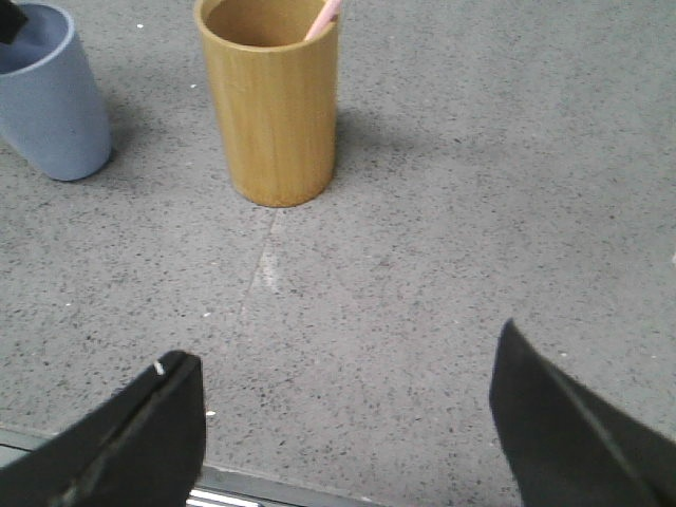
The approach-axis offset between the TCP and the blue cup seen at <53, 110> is 9.5 in.
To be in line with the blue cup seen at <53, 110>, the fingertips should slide 7.2 in to the left.
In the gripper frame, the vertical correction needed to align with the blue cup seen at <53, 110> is 1.3 in up.
